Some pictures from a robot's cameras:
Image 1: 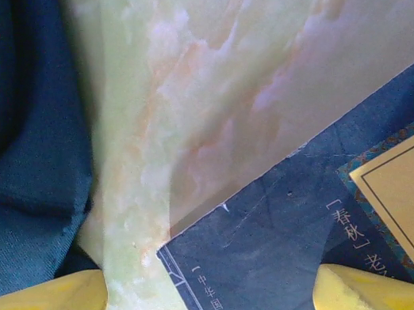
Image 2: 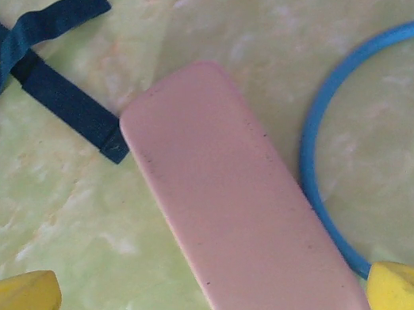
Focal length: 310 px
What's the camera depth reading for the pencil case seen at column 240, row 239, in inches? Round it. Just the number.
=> 6
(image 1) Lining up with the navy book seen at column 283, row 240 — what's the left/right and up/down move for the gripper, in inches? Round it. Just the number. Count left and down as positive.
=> (-1, +0)
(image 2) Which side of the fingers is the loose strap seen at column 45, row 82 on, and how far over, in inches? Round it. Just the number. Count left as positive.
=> +5
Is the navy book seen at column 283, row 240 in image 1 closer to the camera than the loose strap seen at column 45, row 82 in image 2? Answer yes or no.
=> yes
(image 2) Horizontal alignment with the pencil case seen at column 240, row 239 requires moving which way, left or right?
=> right
